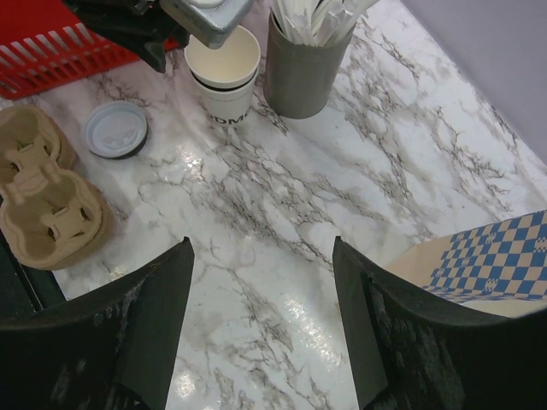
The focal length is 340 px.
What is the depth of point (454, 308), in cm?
7.7
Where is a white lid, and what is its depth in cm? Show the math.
Pixel: (116, 127)
Edges: (84, 140), (145, 119)
Size in pixels = √((145 − 84)² + (140 − 119)²) = 65 px
Real size ≈ 8.9 cm
Distance = focal length × real size / size in pixels = 340 × 8.9 / 65 = 46.6 cm
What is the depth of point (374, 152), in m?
0.52
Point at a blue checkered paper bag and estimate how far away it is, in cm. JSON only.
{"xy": [491, 262], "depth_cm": 28.5}
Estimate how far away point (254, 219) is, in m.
0.48
